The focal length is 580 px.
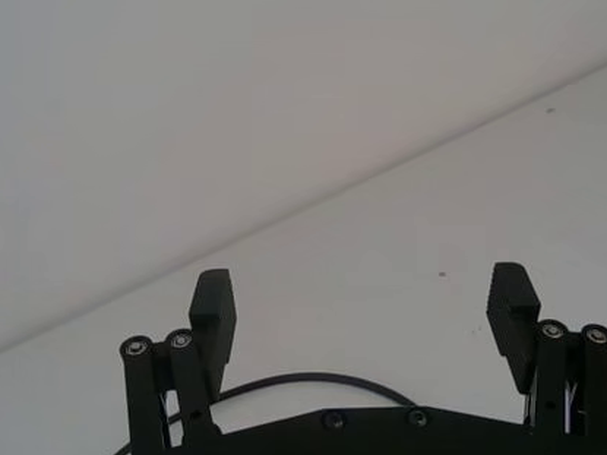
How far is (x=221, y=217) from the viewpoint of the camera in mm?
533

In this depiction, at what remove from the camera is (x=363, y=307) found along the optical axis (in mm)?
406

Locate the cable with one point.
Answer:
(303,378)

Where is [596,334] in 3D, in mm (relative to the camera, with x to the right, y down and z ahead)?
(74, 27, 139)

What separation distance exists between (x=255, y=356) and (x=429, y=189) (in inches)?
9.19

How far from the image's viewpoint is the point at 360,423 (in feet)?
0.357

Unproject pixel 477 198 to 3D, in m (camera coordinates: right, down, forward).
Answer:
(0.150, -0.025, 0.489)

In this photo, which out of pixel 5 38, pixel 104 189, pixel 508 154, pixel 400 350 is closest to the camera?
pixel 400 350

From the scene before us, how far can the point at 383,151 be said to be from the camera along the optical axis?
0.583m

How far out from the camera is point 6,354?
482 millimetres

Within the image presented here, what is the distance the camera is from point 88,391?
41.2cm

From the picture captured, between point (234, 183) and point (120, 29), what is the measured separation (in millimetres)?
155

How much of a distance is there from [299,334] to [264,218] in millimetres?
177

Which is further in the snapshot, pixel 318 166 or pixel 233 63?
pixel 318 166

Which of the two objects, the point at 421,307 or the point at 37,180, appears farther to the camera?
the point at 37,180

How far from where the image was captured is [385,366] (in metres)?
0.350

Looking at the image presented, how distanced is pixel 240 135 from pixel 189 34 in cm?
9.2

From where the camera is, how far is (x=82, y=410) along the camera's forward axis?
0.394 m
